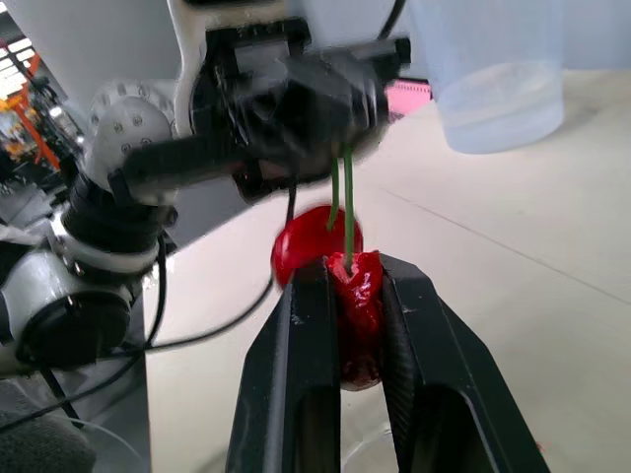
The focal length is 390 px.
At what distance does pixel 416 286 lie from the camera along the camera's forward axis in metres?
0.074

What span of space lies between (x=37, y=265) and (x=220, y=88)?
0.184 metres

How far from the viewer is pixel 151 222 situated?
24.2 centimetres

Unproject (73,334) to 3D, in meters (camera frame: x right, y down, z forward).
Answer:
(-0.151, 0.061, 0.239)

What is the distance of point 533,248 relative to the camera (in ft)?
1.148

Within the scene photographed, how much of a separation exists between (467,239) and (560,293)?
11.0cm

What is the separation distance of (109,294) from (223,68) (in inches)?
6.96

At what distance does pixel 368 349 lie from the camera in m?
0.074

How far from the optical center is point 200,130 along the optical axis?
0.444 ft

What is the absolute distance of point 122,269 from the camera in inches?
9.59

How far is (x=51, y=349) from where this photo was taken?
9.25 inches

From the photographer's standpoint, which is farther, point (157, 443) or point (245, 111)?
point (157, 443)

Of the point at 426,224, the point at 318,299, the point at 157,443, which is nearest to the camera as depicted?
the point at 318,299

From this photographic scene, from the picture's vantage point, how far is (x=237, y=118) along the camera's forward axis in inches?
4.92

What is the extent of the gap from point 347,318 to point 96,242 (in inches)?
8.19

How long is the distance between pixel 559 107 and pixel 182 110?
0.526 m

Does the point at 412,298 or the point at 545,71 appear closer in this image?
the point at 412,298

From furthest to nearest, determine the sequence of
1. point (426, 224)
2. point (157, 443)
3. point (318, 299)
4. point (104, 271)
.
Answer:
point (426, 224) > point (157, 443) > point (104, 271) > point (318, 299)

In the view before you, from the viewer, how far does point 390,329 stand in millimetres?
71

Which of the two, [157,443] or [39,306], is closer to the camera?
[39,306]

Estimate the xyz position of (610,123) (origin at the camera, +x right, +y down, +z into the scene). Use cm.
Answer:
(35.7, -13.6, 45.9)

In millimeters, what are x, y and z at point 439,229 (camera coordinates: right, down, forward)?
(138, -8, 430)

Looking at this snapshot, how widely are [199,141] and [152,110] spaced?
94mm
